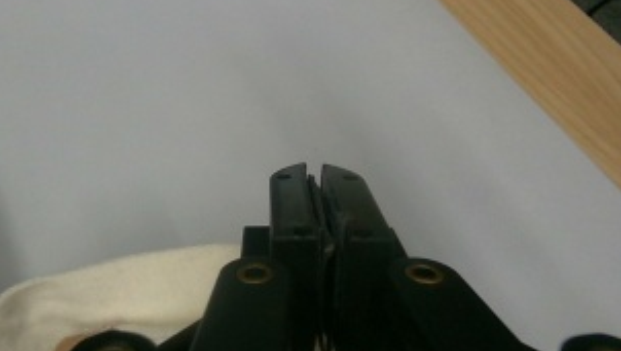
From the lens, the wooden strip at (554, 66) is about 284 millimeters away.
From the lens, pixel (447, 274) is about 75 millimeters away.
From the lens, pixel (406, 232) is about 203 millimeters away.
From the lens, pixel (541, 46) is about 290 millimeters away.
From the lens, pixel (225, 91) is about 224 millimeters away.
